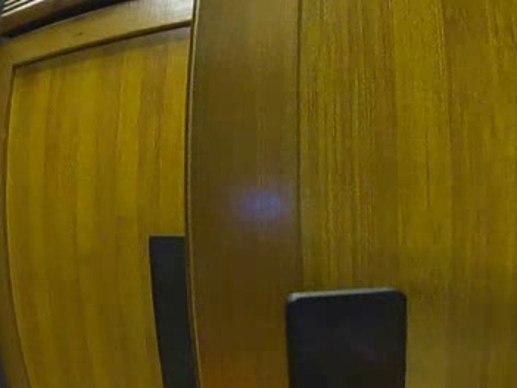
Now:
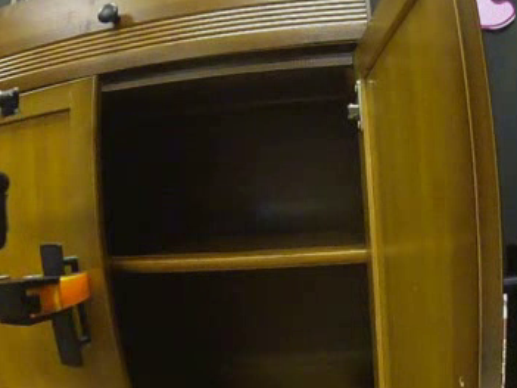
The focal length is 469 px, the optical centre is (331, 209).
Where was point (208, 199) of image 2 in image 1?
hidden
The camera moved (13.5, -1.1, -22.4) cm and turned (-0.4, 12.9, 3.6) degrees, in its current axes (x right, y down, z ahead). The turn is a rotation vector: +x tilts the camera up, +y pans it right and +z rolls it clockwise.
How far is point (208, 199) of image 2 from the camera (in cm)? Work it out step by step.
Match in image 1: hidden, so can't triangulate
Estimated depth: about 84.9 cm
